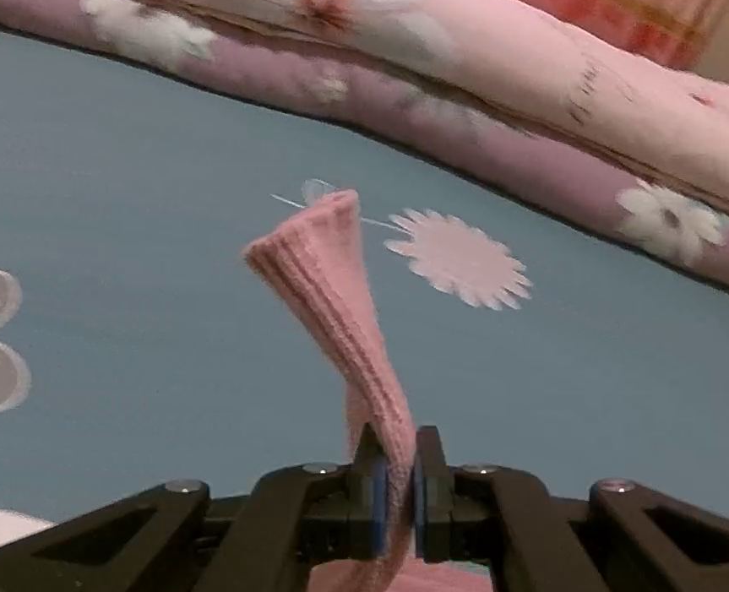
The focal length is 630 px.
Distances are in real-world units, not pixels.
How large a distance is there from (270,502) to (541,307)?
0.531m

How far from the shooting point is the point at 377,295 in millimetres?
524

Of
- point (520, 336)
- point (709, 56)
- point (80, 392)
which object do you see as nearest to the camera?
point (80, 392)

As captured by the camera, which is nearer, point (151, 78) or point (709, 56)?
point (151, 78)

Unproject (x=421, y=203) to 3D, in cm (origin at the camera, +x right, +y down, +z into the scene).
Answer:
(6.1, -10.0, 67.1)

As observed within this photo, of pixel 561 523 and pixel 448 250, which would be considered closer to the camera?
pixel 561 523

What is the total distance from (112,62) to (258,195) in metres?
0.325

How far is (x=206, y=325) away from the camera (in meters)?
0.436

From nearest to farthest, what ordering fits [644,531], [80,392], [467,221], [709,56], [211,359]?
[644,531], [80,392], [211,359], [467,221], [709,56]

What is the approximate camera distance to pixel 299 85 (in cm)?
72.3

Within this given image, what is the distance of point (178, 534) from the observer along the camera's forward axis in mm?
81

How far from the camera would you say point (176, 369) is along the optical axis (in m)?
0.397

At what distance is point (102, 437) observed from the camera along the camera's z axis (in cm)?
33.9

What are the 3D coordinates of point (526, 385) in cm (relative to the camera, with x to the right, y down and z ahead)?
(13.0, 7.2, 49.3)

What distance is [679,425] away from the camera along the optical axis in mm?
514

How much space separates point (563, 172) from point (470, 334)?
31.1cm

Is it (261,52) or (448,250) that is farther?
(261,52)

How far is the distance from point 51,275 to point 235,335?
0.145 meters

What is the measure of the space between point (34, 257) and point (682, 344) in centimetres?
63.3

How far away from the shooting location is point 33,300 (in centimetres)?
39.6

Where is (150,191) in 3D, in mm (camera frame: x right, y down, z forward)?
(-192, -93, 536)

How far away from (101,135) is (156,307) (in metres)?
0.254

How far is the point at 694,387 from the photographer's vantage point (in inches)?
22.34
